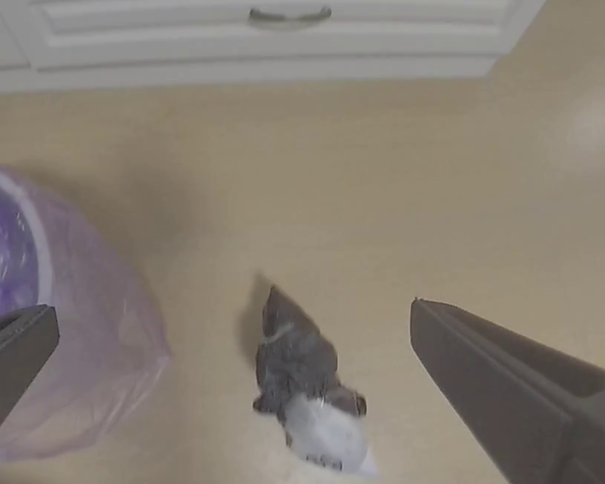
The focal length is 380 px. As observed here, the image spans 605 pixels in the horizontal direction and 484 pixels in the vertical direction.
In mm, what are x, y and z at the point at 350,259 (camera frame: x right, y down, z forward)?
(65, 24, 540)

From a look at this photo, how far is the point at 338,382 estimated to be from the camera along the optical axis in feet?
1.469

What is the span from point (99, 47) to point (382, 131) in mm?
456

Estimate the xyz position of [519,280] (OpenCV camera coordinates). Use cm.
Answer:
(32.1, 7.1, 56.7)

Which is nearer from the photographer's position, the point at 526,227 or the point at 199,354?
the point at 199,354

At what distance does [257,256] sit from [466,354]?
0.446m

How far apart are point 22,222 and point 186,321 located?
26.2 cm

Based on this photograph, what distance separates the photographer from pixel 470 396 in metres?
0.084

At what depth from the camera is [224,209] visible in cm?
53.1

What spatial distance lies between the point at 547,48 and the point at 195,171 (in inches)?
31.46

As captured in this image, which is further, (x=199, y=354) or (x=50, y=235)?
(x=199, y=354)

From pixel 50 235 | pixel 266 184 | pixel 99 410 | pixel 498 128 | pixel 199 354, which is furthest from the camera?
pixel 498 128

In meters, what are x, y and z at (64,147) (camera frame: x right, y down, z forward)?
(-0.368, -0.130, 0.512)

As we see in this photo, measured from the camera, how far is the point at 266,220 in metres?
0.536

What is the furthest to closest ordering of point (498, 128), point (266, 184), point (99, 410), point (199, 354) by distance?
1. point (498, 128)
2. point (266, 184)
3. point (199, 354)
4. point (99, 410)

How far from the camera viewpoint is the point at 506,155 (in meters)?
0.627

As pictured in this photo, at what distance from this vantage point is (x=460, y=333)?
87 mm

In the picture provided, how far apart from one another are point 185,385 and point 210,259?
0.532 ft

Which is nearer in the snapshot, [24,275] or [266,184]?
[24,275]

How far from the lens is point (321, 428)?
40.9 cm

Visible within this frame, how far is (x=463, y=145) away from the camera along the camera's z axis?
619 millimetres

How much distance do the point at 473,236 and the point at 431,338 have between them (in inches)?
20.72

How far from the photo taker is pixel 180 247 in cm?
50.8
